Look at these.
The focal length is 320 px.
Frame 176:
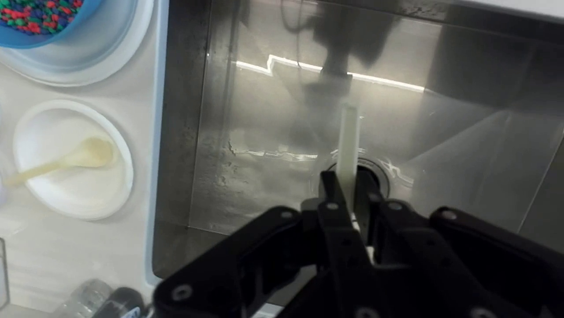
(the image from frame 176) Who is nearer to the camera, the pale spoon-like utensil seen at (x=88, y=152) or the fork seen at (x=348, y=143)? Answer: The fork
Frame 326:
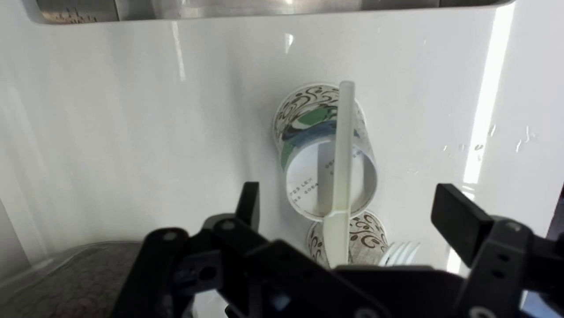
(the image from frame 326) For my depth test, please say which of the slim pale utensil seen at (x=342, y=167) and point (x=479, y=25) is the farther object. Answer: Point (x=479, y=25)
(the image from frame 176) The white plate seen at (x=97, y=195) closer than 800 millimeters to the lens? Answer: Yes
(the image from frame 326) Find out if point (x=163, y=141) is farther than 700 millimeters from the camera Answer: No
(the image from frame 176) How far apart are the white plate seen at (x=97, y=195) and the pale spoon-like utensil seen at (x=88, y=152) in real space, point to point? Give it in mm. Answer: Roughly 58 millimeters
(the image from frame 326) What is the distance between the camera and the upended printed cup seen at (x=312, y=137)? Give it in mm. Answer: Roughly 207 millimeters
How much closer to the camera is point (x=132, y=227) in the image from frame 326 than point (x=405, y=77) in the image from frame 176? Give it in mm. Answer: 126 millimeters
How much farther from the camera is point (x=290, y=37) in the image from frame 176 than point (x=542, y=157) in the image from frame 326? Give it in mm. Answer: 177 millimeters
